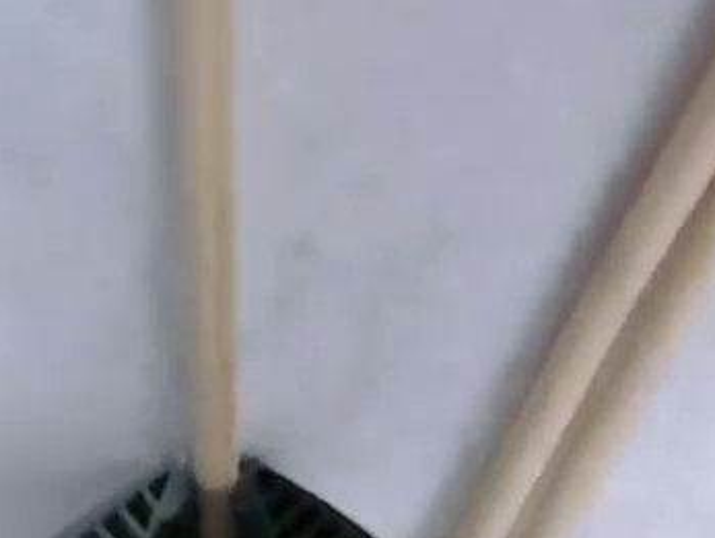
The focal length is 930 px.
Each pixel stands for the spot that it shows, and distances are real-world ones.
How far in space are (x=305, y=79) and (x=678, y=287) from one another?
52 mm

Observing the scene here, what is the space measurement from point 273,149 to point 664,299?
5.1 centimetres

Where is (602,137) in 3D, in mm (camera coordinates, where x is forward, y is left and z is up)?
(111, -27, 15)

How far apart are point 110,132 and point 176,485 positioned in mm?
47

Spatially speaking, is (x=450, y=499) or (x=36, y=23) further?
(x=450, y=499)

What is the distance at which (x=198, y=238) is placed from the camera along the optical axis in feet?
0.359

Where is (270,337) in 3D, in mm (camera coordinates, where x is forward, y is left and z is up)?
(117, 11, -9)

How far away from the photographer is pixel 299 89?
0.341 feet

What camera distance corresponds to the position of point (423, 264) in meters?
0.115

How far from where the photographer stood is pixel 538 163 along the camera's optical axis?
0.111 metres

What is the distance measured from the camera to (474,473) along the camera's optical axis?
13.1 cm

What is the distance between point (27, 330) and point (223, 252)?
26 millimetres

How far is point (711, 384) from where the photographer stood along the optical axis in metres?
0.125

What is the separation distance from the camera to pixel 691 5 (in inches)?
4.17

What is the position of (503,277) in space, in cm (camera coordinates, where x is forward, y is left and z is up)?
(11.7, -1.8, -0.1)

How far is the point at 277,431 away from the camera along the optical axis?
0.124 metres

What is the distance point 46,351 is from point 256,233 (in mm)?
30

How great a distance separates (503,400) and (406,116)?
4.2 centimetres

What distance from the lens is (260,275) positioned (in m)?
0.113
